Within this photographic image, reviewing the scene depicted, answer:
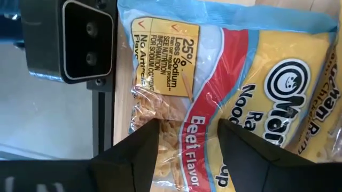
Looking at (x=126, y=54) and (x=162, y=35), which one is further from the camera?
(x=126, y=54)

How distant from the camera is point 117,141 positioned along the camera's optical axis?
0.433 feet

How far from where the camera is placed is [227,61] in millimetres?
93

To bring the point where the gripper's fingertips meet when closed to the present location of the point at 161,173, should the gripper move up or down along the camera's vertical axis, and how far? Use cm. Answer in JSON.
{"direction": "down", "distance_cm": 3.0}

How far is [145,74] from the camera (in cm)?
9.8

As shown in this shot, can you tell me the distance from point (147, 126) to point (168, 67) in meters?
0.034

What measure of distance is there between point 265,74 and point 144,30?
0.070 meters

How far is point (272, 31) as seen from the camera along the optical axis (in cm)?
9.0

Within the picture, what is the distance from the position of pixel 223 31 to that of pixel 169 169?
0.088 meters

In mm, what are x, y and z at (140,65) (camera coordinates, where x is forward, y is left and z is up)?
(97, 20, 18)

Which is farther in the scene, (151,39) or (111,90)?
(111,90)

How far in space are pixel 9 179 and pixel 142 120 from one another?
7.1 centimetres

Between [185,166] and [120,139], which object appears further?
[120,139]

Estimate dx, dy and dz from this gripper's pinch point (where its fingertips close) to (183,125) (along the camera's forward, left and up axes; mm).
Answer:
(-6, 6, 2)

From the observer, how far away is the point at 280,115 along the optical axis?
98 mm

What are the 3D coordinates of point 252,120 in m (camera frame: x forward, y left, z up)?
(0.101, -0.046, -0.014)

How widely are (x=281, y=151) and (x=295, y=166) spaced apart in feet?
0.064

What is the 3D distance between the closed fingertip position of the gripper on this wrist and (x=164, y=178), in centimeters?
3.8

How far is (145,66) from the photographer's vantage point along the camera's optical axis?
0.097m

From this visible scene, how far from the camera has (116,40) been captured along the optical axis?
11.2 cm

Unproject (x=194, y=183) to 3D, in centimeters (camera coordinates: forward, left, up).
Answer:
(11.0, -1.3, -5.6)

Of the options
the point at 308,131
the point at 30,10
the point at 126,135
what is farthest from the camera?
the point at 126,135

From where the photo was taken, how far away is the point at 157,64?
9.6 cm

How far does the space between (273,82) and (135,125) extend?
0.083 meters

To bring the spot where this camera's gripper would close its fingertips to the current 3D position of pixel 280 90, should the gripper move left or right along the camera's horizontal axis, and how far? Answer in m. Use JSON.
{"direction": "right", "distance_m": 0.048}

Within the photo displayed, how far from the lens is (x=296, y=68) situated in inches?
3.60

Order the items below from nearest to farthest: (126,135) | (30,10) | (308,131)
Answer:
(30,10) → (308,131) → (126,135)
